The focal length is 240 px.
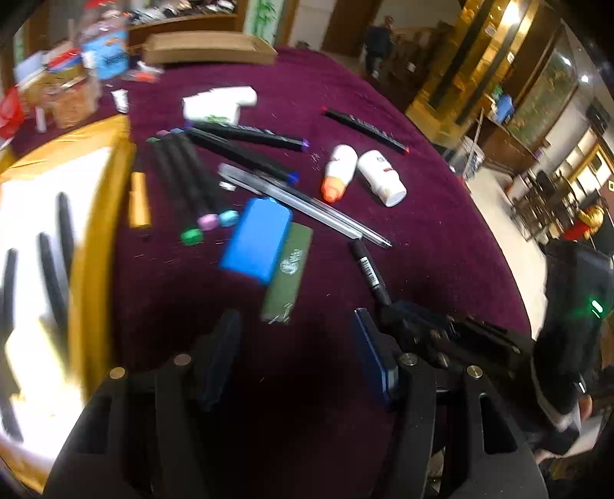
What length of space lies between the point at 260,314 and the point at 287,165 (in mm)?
158

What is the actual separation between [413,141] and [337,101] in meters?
0.156

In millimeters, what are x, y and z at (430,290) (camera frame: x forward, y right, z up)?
(199, 130, -37)

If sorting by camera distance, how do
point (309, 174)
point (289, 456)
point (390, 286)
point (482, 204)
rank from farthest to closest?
point (482, 204), point (309, 174), point (390, 286), point (289, 456)

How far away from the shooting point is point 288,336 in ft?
0.500

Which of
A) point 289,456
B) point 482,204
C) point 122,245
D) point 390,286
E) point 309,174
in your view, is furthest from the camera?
point 482,204

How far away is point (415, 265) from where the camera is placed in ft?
0.688

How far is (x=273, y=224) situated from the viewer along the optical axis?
0.177 meters

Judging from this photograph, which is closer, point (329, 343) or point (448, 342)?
point (448, 342)

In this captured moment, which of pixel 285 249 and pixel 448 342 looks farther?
pixel 285 249

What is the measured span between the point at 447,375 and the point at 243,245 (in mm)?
143

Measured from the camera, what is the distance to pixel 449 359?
9.5 centimetres

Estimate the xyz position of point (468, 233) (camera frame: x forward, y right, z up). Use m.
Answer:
(0.264, 0.241, 0.026)

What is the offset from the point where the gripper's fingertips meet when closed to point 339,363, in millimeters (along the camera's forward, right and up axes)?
(20, 31, -42)

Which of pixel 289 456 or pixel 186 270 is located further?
pixel 186 270

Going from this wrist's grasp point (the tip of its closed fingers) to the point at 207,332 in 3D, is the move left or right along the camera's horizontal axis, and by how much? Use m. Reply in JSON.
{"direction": "left", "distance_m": 0.057}

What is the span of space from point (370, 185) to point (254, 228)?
0.459 feet

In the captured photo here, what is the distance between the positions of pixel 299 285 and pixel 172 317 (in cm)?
9.4

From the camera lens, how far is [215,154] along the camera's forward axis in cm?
22.4

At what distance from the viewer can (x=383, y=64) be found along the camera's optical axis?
2.347 meters

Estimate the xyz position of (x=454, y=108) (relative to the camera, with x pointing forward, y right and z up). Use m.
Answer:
(1.388, 1.351, 1.221)

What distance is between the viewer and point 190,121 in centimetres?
23.0

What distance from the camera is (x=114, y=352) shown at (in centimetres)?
11.5

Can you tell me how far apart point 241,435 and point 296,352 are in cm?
6.8

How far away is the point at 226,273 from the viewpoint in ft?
0.542

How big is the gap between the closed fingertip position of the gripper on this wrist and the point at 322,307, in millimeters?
43

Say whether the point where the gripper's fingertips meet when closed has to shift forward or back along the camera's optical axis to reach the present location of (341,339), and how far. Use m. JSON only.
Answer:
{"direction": "forward", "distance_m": 0.029}
